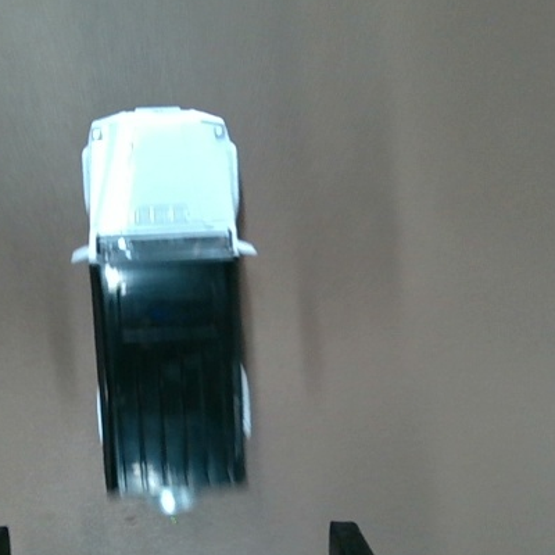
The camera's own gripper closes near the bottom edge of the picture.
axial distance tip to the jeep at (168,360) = 0.7cm.
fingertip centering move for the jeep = Left: 0.1cm, up: 5.3cm.
